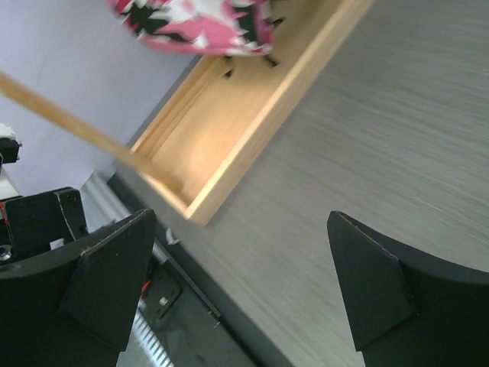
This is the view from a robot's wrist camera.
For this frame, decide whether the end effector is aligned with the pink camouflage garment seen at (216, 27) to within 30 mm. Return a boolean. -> False
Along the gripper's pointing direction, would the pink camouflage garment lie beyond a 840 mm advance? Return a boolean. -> False
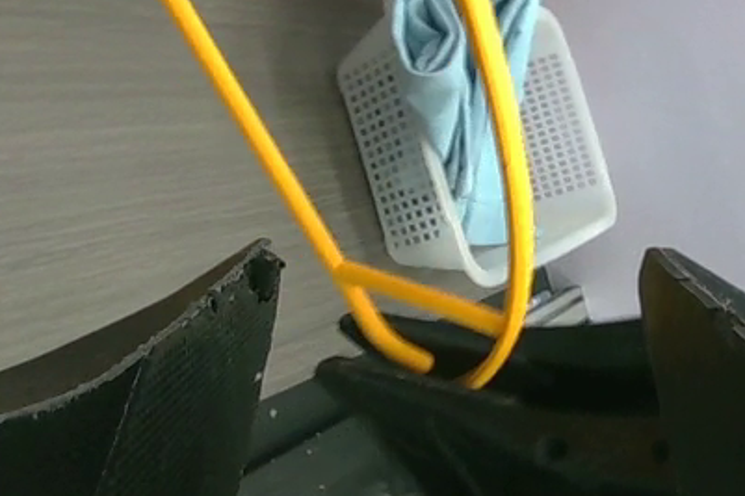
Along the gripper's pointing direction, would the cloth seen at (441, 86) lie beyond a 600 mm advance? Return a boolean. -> False
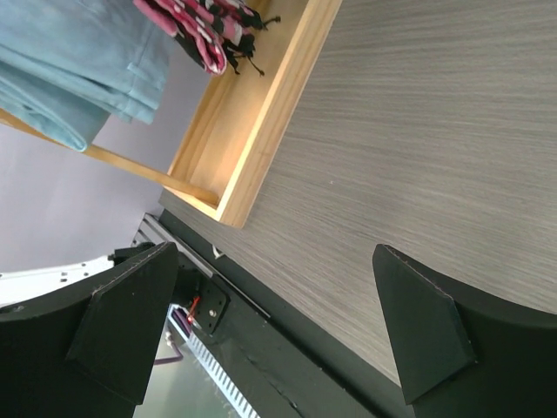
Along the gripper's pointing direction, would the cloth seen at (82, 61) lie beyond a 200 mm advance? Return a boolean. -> True
